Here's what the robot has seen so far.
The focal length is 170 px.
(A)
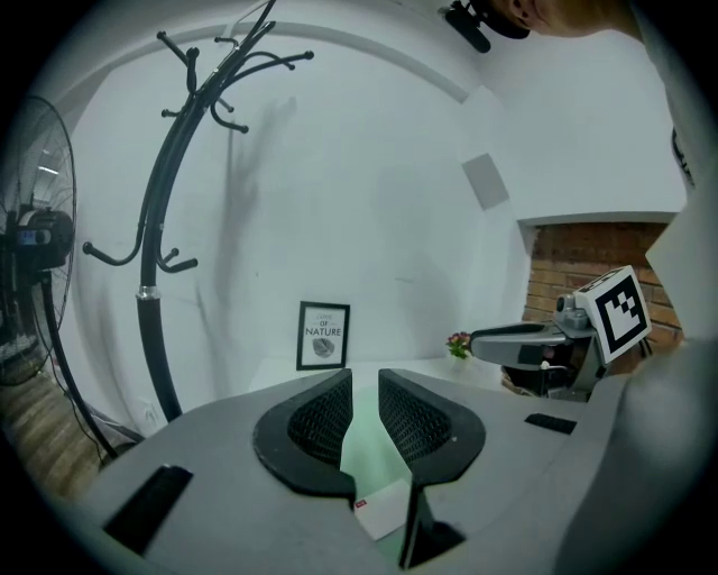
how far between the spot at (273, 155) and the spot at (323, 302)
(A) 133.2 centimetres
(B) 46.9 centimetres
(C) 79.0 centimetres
(B)
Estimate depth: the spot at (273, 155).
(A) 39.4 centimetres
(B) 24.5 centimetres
(A)
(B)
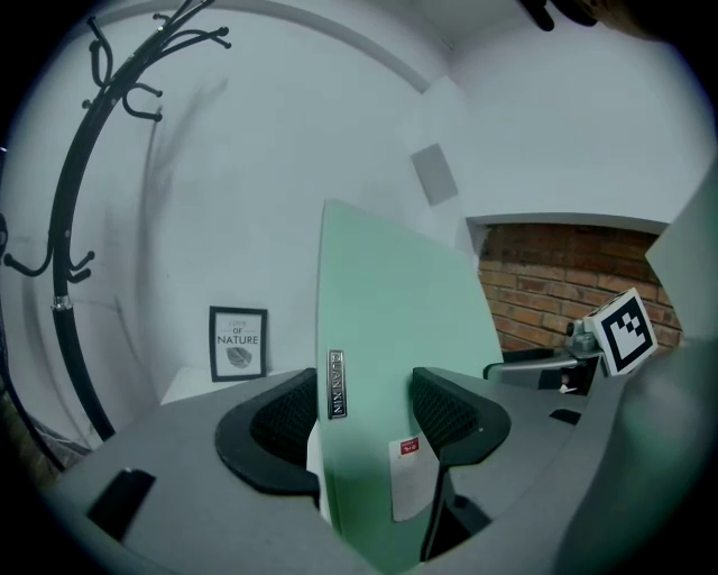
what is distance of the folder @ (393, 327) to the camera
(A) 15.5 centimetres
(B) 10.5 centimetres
(B)
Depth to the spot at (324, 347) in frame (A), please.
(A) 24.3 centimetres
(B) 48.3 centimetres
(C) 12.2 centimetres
(B)
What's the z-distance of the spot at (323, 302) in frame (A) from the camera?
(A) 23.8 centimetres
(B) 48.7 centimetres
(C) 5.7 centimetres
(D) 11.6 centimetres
(B)
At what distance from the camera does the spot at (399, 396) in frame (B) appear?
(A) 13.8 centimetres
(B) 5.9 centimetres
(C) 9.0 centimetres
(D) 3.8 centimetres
(C)
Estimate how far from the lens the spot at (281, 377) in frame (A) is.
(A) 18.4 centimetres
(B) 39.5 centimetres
(B)
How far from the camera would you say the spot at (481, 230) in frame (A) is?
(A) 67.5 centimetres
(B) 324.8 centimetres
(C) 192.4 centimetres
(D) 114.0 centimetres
(A)
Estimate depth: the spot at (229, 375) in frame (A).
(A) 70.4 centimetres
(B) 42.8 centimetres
(B)
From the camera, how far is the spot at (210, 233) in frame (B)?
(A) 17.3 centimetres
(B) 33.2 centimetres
(B)
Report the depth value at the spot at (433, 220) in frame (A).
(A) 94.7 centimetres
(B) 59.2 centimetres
(B)
